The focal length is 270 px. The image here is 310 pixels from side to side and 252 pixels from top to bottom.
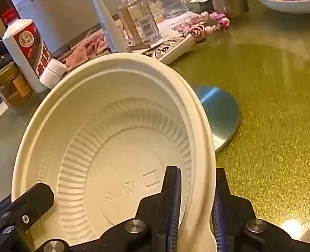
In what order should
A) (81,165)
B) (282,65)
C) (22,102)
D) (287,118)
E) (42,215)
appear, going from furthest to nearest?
(22,102)
(282,65)
(287,118)
(81,165)
(42,215)

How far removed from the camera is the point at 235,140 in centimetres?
23.6

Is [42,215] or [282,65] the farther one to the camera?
[282,65]

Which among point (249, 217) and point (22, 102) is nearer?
point (249, 217)

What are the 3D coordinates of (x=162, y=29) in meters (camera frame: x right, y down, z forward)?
(0.012, -0.195, 0.515)

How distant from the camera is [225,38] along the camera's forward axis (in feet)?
1.301

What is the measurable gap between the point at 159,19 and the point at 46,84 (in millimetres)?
292

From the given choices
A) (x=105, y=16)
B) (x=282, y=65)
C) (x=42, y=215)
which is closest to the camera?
(x=42, y=215)

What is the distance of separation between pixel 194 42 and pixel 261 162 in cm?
24.3

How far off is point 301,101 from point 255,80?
0.067 meters

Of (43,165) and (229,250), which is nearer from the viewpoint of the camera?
(229,250)

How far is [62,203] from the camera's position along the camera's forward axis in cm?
17.7

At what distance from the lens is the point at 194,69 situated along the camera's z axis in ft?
1.161

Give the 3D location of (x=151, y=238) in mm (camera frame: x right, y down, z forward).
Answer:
(-2, 37, 82)

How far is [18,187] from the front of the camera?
6.58 inches

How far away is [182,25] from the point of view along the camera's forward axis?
1.612 ft

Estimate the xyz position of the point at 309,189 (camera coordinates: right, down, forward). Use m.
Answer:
(0.112, 0.050, 0.170)

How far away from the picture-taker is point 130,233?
82 millimetres

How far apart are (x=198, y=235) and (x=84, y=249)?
4.4 centimetres

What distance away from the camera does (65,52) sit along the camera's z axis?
739 millimetres

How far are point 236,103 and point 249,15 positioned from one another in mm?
262

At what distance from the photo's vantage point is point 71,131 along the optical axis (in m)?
0.189

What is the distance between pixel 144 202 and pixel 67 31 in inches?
76.66
